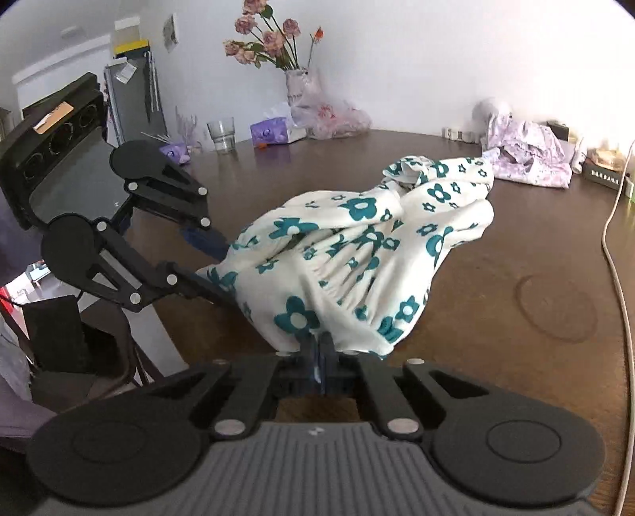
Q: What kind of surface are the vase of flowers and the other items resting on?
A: They are on a dark brown tabletop.
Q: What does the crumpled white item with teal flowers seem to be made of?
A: Soft fabric
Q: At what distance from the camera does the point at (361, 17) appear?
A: ~25.9 inches
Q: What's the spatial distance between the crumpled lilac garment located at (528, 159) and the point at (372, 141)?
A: ~15.9 inches
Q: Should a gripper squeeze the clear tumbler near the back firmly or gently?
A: Gently
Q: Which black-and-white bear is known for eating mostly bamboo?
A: The giant panda
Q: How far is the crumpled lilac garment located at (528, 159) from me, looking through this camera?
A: ~15.1 inches
